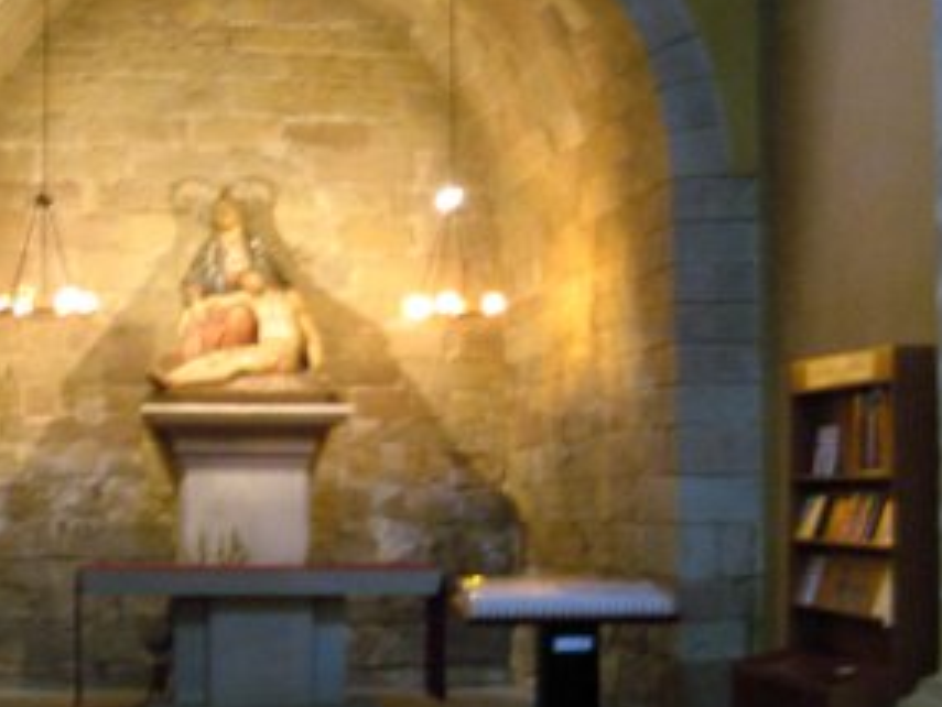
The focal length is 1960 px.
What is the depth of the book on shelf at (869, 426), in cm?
658.6
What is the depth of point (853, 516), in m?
6.73
